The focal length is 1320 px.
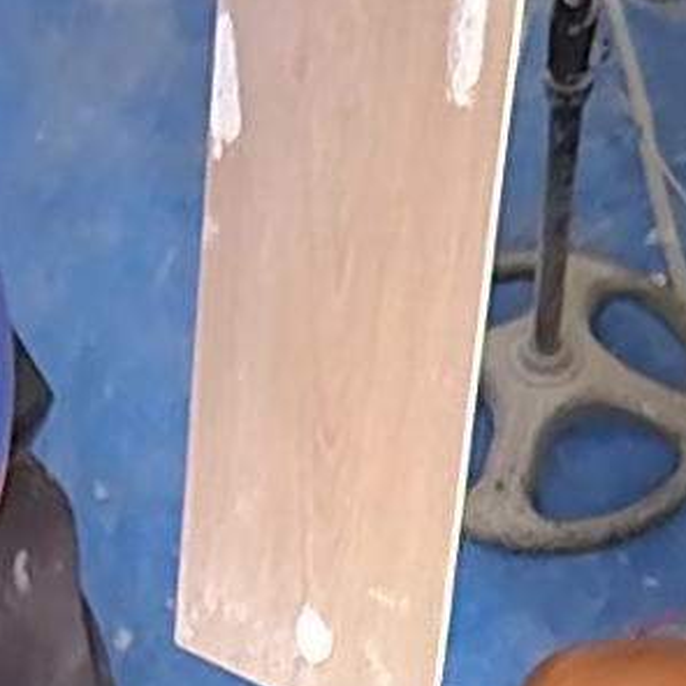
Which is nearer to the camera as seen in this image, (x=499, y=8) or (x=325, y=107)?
(x=499, y=8)

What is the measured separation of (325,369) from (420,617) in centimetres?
12.7

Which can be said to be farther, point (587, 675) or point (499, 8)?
point (587, 675)

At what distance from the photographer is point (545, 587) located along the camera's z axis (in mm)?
1537

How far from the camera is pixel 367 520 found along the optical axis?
0.62m

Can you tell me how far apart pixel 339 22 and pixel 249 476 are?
23.0 centimetres

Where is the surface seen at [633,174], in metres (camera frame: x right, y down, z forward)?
(0.441, -0.253, 2.002)

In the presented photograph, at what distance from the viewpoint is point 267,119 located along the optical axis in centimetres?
64.9

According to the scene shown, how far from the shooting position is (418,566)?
1.983ft

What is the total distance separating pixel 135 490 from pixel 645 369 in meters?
0.69

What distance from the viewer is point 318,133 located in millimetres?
625

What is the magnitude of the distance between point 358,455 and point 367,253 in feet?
0.32

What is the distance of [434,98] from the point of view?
58.0 centimetres

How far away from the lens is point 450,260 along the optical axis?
1.898ft

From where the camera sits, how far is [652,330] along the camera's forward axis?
1.78 metres

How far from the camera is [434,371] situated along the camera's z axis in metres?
0.59

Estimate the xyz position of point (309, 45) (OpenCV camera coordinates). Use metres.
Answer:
(-0.015, -0.138, 0.627)

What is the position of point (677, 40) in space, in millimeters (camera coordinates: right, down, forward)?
(561, -504, 2224)

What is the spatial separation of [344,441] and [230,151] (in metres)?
0.16

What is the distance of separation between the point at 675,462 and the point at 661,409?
7.1 centimetres
